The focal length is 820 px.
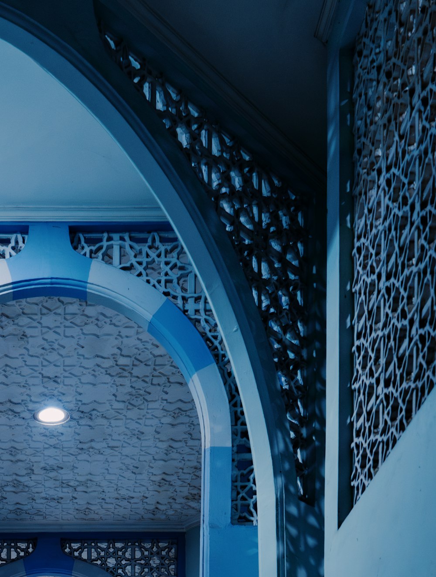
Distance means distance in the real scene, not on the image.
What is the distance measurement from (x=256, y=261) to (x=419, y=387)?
4.62 ft

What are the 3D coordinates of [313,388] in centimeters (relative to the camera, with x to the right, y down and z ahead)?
(35, 37, 304)

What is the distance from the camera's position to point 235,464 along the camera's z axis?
390 cm

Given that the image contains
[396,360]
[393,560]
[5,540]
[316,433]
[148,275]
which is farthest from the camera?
[5,540]

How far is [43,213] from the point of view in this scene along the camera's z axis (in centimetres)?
454

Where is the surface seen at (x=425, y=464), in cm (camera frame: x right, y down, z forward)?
(38, 32, 150)

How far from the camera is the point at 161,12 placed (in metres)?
2.92

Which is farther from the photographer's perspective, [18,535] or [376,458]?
[18,535]

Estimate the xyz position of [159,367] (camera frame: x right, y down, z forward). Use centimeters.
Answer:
(-44, 59, 617)

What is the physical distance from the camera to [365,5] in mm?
2623

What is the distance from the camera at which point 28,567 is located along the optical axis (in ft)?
26.3

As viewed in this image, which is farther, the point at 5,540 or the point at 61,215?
the point at 5,540

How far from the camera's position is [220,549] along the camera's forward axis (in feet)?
12.0

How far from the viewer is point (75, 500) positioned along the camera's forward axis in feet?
26.3

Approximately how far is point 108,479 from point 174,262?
3.78 meters

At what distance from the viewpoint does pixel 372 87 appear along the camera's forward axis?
250cm

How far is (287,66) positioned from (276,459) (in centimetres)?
146

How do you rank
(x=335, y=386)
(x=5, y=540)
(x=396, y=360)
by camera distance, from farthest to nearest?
(x=5, y=540)
(x=335, y=386)
(x=396, y=360)

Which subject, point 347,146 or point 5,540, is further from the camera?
point 5,540

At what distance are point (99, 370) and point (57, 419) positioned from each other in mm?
845

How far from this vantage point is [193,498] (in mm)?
7941

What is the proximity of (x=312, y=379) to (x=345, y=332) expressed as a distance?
65cm

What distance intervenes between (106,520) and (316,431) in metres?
5.91
